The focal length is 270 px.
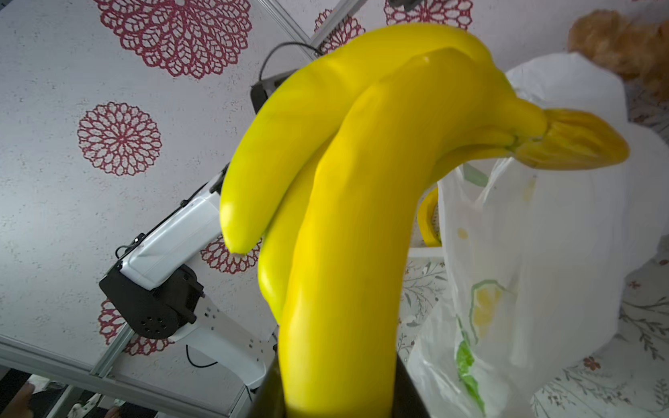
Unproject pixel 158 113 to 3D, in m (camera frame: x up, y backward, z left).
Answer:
(0.238, -0.715, 0.467)

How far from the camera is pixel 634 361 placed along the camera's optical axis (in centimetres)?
28.4

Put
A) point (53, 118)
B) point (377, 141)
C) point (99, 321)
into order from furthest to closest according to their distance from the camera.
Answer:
1. point (99, 321)
2. point (53, 118)
3. point (377, 141)

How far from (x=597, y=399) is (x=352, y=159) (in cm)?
41.0

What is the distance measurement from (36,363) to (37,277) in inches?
6.83

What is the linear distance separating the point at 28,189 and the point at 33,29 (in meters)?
0.331

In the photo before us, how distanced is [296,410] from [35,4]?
3.150 feet

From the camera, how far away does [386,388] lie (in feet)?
0.198

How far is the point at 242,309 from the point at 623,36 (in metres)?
0.974

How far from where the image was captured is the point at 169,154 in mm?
732

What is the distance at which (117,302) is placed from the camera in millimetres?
358

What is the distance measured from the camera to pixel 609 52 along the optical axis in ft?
1.191

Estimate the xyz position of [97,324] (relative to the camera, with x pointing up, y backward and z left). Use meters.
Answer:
(-0.266, -0.675, 0.585)

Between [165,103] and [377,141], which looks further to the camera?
[165,103]

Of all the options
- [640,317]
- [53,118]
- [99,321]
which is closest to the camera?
[640,317]

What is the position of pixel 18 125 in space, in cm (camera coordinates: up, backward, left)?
(17.1, -59.5, 69.3)

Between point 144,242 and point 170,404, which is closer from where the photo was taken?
point 144,242

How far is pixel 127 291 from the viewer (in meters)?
0.355

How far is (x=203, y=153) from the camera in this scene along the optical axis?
0.771 metres

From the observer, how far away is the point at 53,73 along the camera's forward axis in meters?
0.615

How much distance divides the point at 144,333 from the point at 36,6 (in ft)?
2.394

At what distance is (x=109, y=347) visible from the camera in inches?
26.35

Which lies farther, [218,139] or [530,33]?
[218,139]
